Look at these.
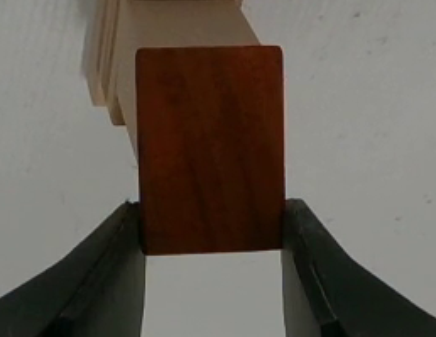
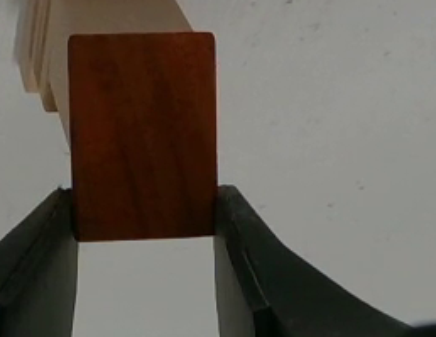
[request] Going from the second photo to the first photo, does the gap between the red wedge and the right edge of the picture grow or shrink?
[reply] shrink
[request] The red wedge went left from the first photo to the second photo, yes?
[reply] yes
